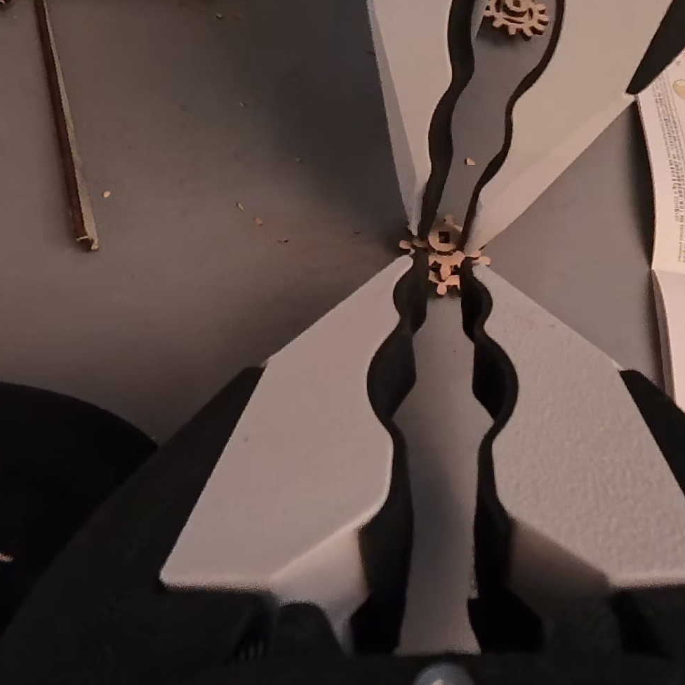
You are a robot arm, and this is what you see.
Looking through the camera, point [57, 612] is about 7 cm away.
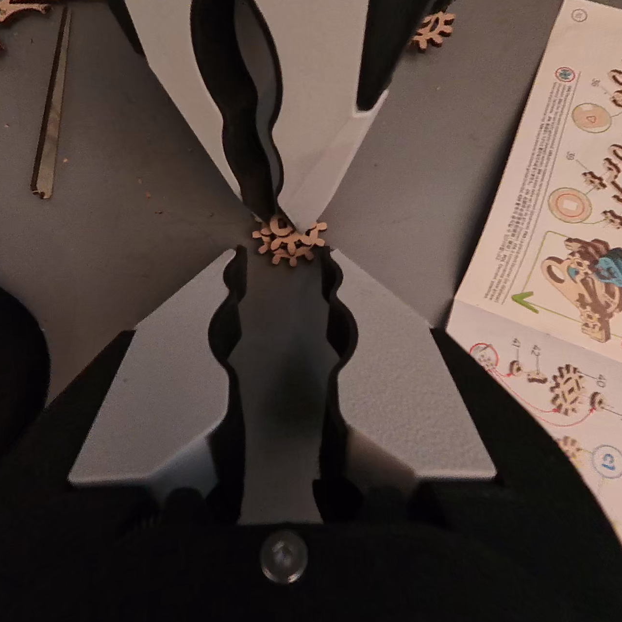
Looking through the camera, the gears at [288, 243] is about 15 cm away.
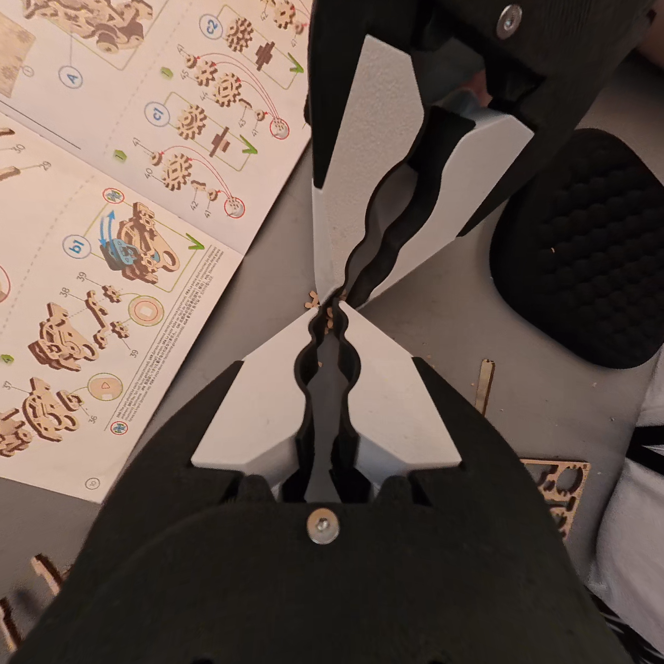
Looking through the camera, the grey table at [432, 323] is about 19 cm away.
